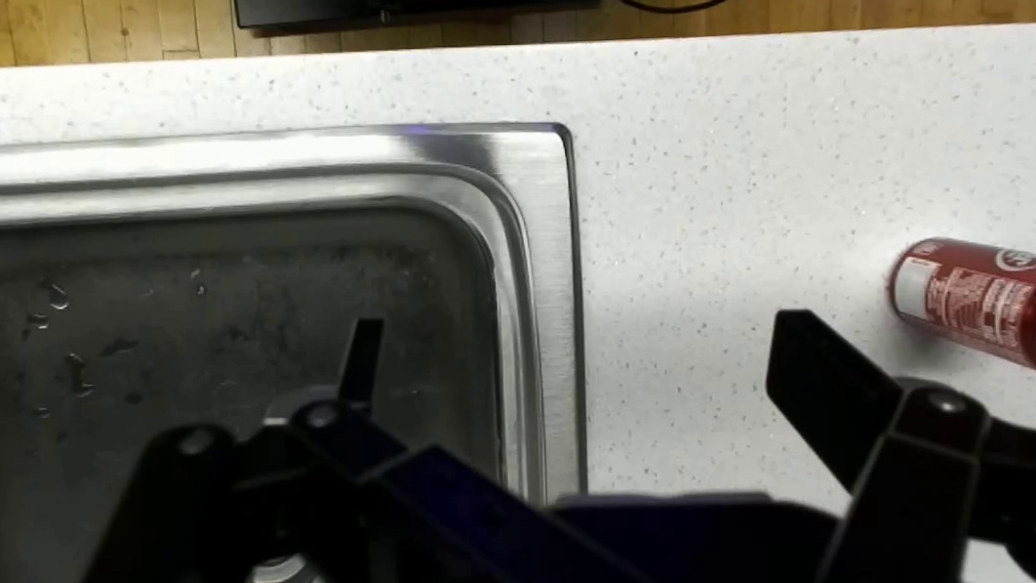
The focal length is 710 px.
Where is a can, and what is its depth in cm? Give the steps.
Pixel: (977, 300)
Endpoints: (973, 347), (991, 246)
Size in pixels = sqrt((991 - 973)**2 + (347 - 246)**2) = 103 px
Physical size ~ 5.5 cm
Distance = focal length * physical size / size in pixels = 710 * 5.5 / 103 = 37.9 cm
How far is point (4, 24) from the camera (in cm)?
120.6
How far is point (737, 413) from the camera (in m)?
0.436
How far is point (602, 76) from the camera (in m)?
0.396
